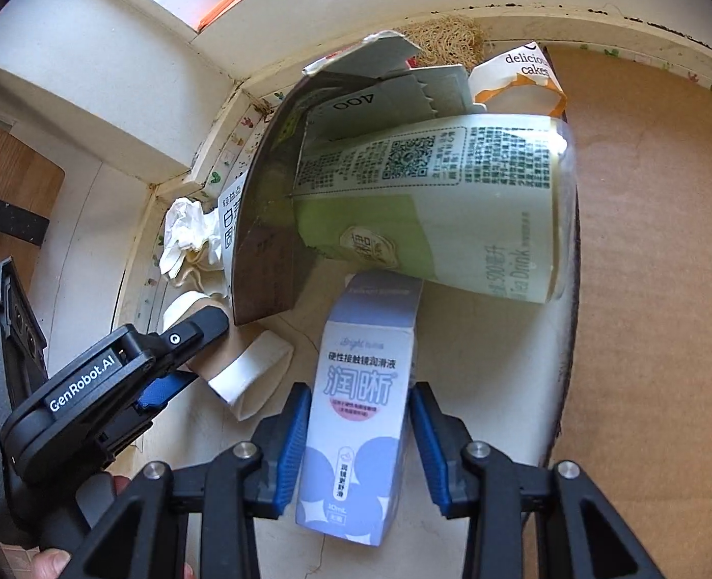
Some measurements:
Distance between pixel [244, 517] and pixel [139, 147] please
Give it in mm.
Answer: 263
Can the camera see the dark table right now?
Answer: no
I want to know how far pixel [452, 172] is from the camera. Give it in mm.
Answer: 86
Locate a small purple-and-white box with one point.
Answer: [359, 407]
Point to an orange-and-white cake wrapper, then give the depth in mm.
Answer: [522, 76], 99 mm
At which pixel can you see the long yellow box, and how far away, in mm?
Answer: can't see any long yellow box
